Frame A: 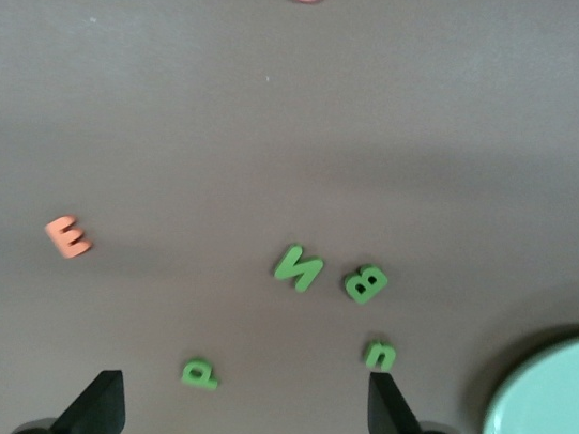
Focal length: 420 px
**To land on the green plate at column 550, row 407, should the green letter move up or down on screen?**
down

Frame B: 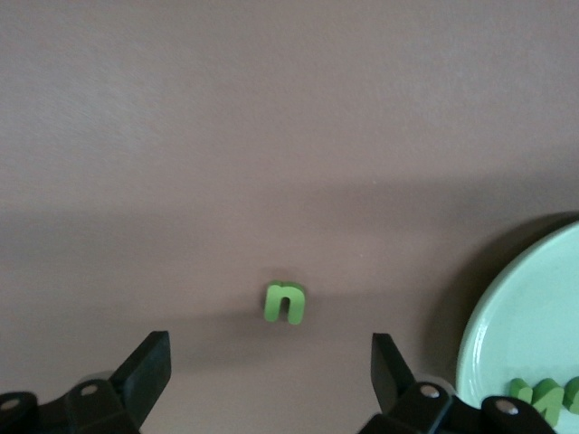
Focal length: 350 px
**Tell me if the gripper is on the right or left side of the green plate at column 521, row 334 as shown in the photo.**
left

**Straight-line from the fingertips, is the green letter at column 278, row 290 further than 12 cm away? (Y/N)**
N

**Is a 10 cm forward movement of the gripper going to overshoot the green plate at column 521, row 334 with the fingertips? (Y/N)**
Y

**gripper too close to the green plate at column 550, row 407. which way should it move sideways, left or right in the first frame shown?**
left

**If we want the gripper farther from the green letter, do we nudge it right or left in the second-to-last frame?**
left

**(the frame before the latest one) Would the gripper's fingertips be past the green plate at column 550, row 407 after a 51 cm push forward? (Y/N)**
Y

